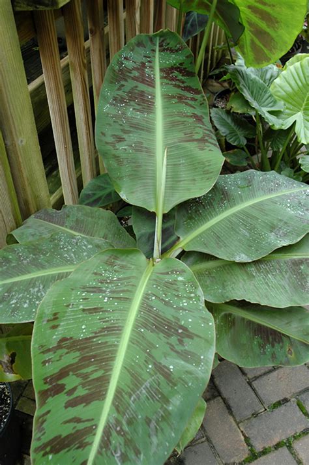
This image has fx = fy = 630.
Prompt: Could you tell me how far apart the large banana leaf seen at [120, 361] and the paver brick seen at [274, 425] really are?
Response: About 0.86 m.

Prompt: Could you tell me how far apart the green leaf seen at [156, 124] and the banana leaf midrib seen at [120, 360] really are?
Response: About 0.72 m.

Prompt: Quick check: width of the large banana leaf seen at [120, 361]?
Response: About 0.38 m.

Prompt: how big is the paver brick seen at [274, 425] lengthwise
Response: Maybe 0.19 m.

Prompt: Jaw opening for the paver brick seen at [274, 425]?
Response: I'd estimate 0.10 m.

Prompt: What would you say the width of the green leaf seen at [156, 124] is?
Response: roughly 0.32 m

